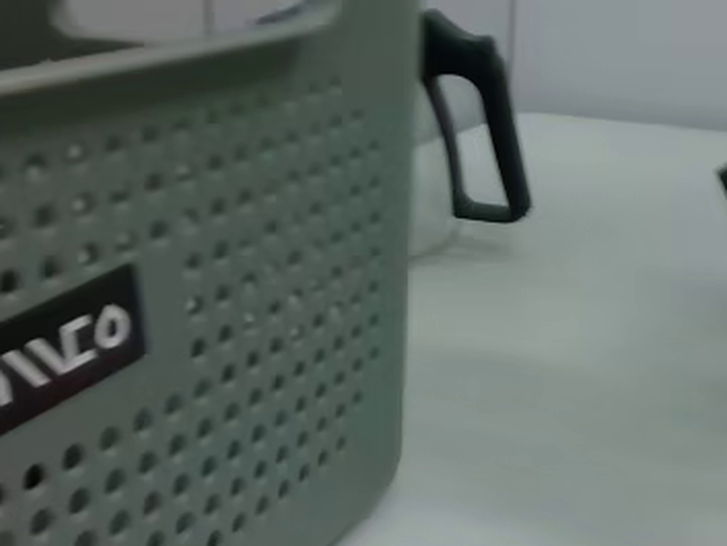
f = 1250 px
**Question:** does the spot at pixel (97,481) sit further than 15 in away from the lens
Return a boolean.
**Answer:** False

**Question:** Tell me how far it is between the spot at pixel (97,481) and the spot at pixel (171,254). (in inches)
**Answer:** The 3D distance between the spot at pixel (97,481) and the spot at pixel (171,254) comes to 2.0 in.

**Question:** From where this photo was taken, how far away is the spot at pixel (476,77)? (in inches)
**Answer:** Looking through the camera, the spot at pixel (476,77) is about 24.0 in away.

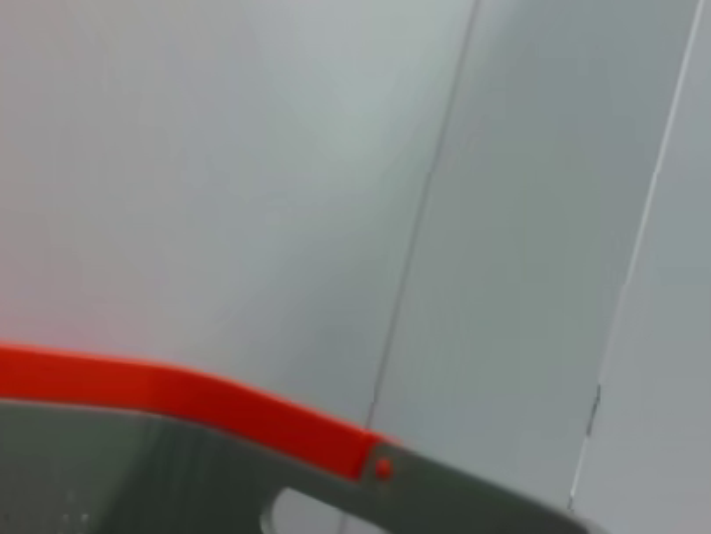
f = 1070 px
**Question:** does the spot at pixel (610,443) sit further than 21 in away from the lens
Return a boolean.
**Answer:** True

**Question:** Tell me how far it is between the spot at pixel (650,93) and the spot at pixel (610,443). (in inches)
**Answer:** The 3D distance between the spot at pixel (650,93) and the spot at pixel (610,443) comes to 13.0 in.

**Question:** From where this photo was taken, how far away is the spot at pixel (585,178)? (in inches)
**Answer:** Looking through the camera, the spot at pixel (585,178) is about 34.5 in away.

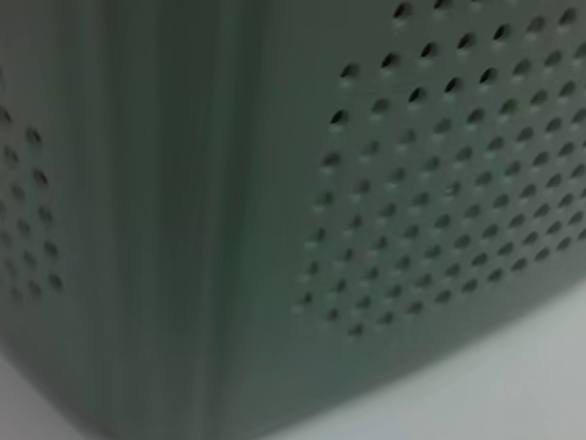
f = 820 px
**Question:** does the spot at pixel (37,400) sit further than 15 in away from the lens
Return a boolean.
**Answer:** False

**Question:** Tell me how far it is between the spot at pixel (20,127) and the spot at pixel (428,12). (in inches)
**Answer:** The 3D distance between the spot at pixel (20,127) and the spot at pixel (428,12) comes to 3.4 in.

**Question:** From where this photo was taken, how far away is the spot at pixel (286,210)? (in inches)
**Answer:** Looking through the camera, the spot at pixel (286,210) is about 6.8 in away.

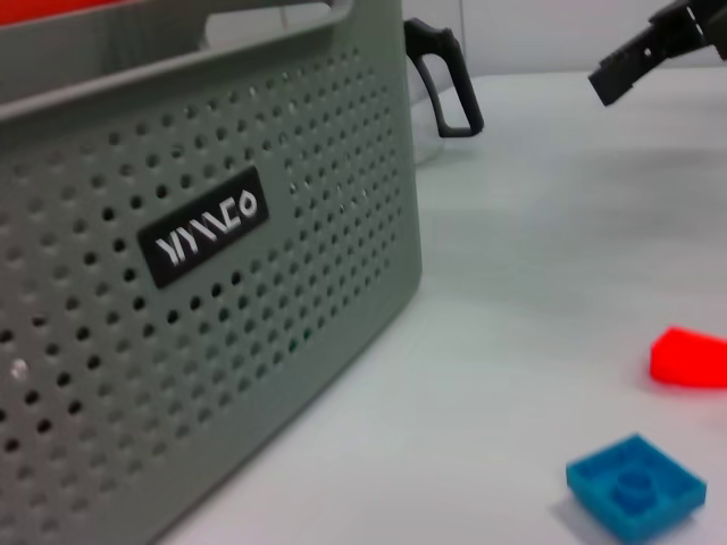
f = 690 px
**Question:** does the spot at pixel (415,330) sit further than 28 in away from the lens
Return a boolean.
**Answer:** False

**Question:** Tell me how far it is between the spot at pixel (688,81) and the spot at pixel (124,189). (in inches)
**Answer:** The 3D distance between the spot at pixel (688,81) and the spot at pixel (124,189) comes to 28.1 in.

**Question:** From where this photo was taken, how far away is the spot at pixel (151,276)? (in inches)
**Answer:** Looking through the camera, the spot at pixel (151,276) is about 9.0 in away.

